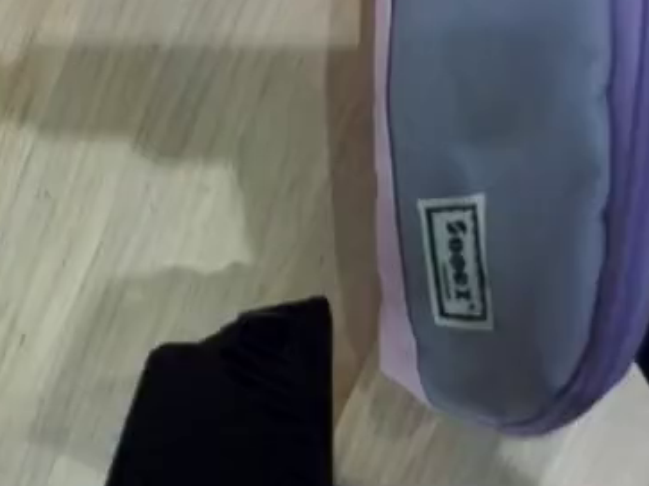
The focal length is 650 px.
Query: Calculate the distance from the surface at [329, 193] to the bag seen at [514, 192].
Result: about 8.7 centimeters
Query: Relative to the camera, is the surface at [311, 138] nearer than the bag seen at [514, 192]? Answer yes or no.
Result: no
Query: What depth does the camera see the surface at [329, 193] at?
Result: about 23.8 centimeters
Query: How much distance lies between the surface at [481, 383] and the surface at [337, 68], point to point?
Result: about 12.0 centimeters
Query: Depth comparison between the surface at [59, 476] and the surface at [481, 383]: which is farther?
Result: the surface at [59, 476]
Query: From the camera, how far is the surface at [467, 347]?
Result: about 19.0 centimeters
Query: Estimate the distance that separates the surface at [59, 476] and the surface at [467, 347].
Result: about 15.4 centimeters
